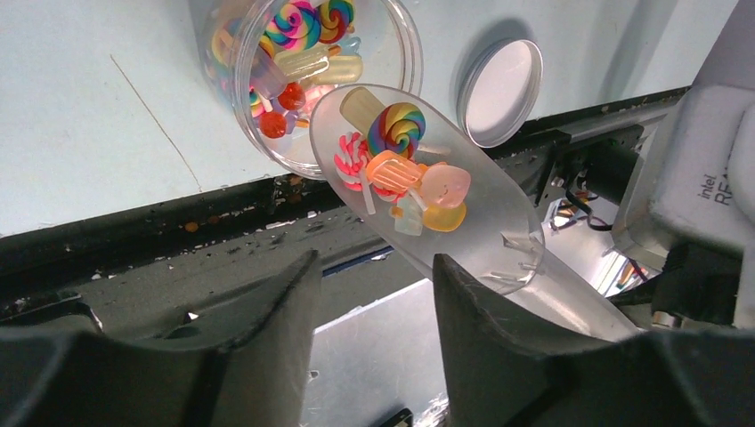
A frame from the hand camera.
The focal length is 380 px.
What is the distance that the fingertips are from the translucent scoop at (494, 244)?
The gap between the jaw tips and the translucent scoop at (494, 244) is about 5.6 centimeters.
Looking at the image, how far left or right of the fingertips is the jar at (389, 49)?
The off-center distance of the jar at (389, 49) from the gripper centerline is 0.8 centimeters to the right.
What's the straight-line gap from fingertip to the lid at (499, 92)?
The distance separating the lid at (499, 92) from the fingertips is 21.8 centimeters.
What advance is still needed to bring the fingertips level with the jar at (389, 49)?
The remaining forward travel before the fingers are even with the jar at (389, 49) is 14.1 centimeters.
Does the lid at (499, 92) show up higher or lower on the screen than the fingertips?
The lid at (499, 92) is higher in the camera image.
